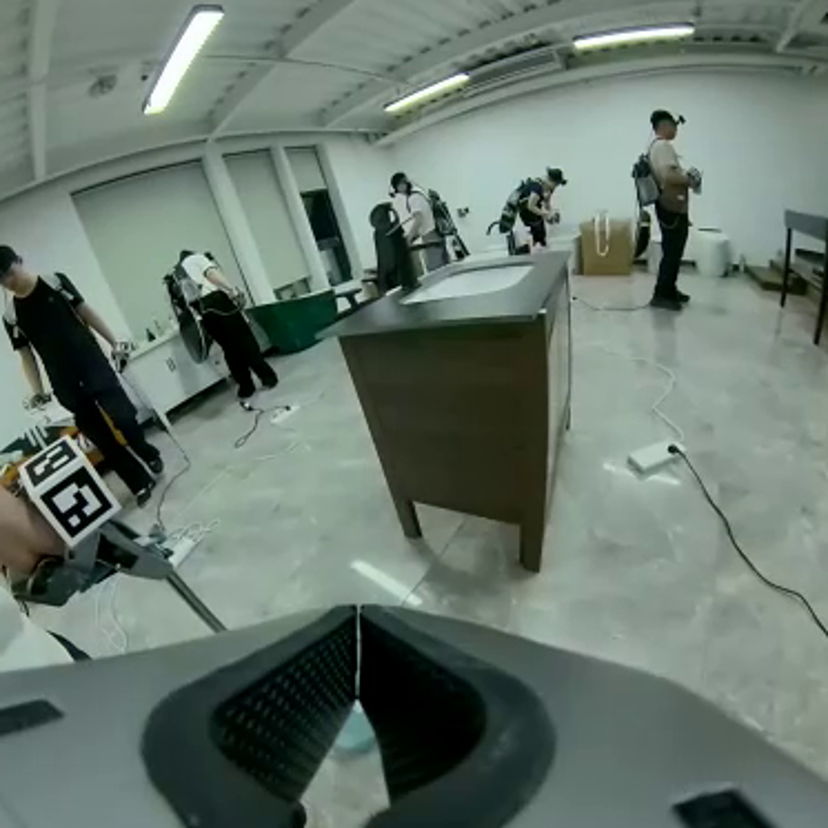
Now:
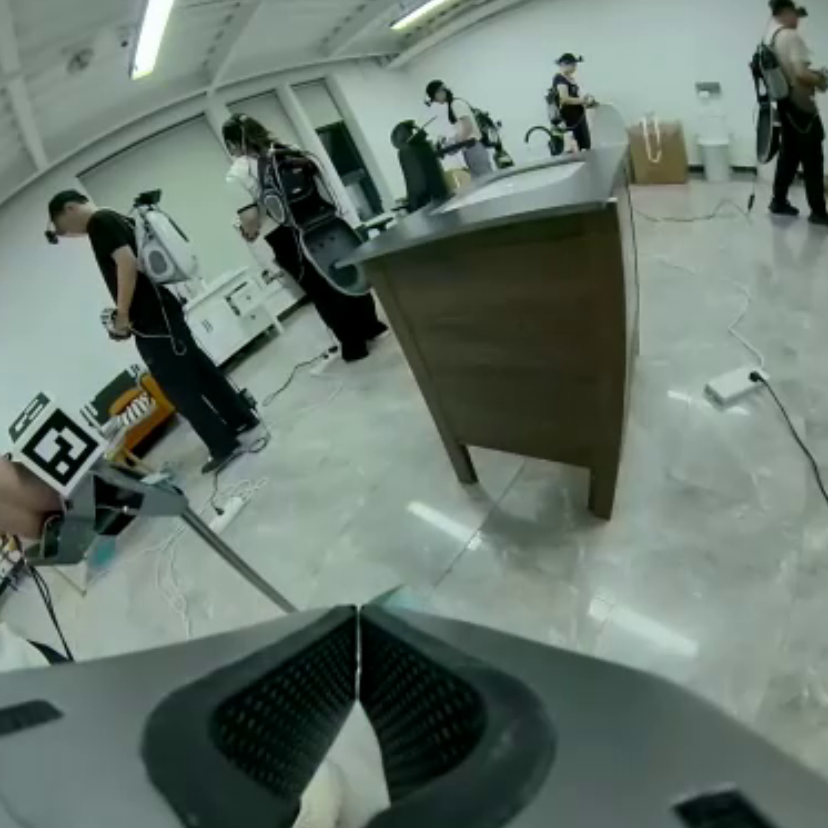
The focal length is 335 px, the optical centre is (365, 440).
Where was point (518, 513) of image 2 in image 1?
[457, 566]
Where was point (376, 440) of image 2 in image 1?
[329, 494]
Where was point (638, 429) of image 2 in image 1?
[566, 494]
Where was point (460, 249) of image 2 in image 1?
[420, 338]
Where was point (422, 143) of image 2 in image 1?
[400, 238]
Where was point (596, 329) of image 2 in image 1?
[525, 410]
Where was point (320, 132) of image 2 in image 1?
[304, 196]
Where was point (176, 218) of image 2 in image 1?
[160, 253]
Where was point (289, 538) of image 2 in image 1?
[238, 581]
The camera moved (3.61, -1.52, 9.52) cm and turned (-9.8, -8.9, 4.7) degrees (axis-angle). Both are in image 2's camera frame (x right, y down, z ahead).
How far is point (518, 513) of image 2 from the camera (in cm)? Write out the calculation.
In image 1: (457, 566)
Lens distortion: too large to triangulate
Depth ≈ 88.5 cm
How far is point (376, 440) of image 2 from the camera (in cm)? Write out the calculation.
In image 1: (329, 494)
Lens distortion: small
Without the rotation = (329, 494) rotated by (9.8, 8.9, -4.7) degrees = (384, 437)
Parallax in x = 384 - 376 = 8 px, too small to triangulate
Depth ≈ 139.9 cm
